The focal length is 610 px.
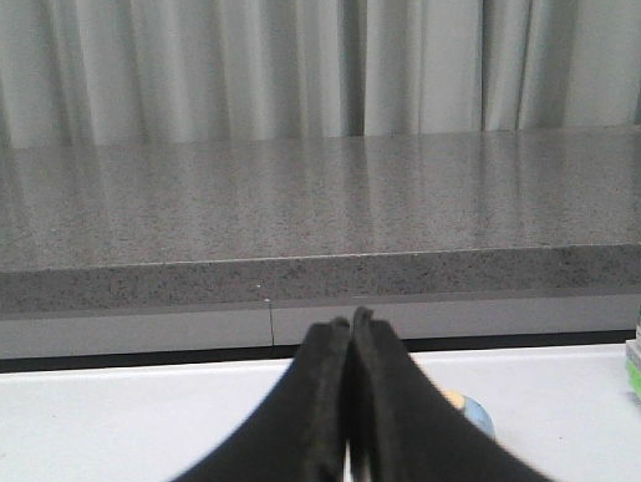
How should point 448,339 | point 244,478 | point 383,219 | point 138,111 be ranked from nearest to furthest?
point 244,478 → point 448,339 → point 383,219 → point 138,111

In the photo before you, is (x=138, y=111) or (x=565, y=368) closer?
(x=565, y=368)

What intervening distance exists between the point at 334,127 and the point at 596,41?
49.5cm

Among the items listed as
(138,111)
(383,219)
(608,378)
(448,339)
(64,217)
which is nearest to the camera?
(608,378)

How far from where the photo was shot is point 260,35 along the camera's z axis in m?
1.029

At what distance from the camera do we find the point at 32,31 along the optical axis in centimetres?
107.7

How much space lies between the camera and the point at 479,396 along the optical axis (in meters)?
0.477

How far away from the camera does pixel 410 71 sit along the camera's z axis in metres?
1.078

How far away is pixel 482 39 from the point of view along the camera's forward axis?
40.83 inches

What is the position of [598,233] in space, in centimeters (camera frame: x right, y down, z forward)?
(24.3, -0.7, 52.6)

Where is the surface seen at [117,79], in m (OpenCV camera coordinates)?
(-0.358, -0.287, 1.095)

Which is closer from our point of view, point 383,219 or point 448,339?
point 448,339

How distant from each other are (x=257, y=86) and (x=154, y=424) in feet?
2.357

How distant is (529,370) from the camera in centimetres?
50.8

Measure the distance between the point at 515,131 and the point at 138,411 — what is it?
794mm

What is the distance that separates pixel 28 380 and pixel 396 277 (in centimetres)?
32.9

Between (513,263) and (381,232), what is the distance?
0.123m

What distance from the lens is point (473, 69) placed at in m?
1.043

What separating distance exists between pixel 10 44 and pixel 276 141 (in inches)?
18.86

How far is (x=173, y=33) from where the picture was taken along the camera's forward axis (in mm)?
1031

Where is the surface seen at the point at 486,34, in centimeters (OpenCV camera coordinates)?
(28.7, -35.8, 104.0)

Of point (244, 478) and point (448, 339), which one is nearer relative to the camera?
point (244, 478)

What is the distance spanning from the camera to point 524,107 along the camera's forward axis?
3.513ft
